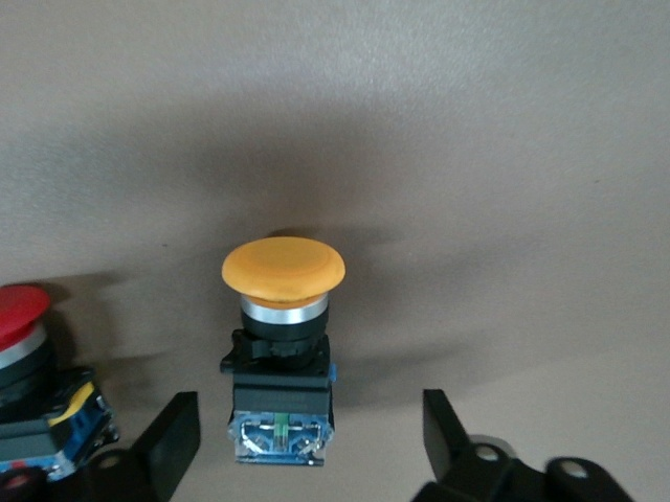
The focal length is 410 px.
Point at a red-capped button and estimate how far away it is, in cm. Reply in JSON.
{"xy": [24, 303], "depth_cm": 13.9}
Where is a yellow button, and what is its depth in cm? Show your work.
Location: (283, 272)
Opposite edges: (222, 272), (344, 272)
Apparent span = 344 − 222 = 122 px
Actual span ≈ 3.9 cm
Distance from the camera = focal length × actual span / apparent span = 410 × 3.9 / 122 = 13.1 cm
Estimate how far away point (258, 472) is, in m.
0.18
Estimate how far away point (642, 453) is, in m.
0.19
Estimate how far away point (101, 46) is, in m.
0.13
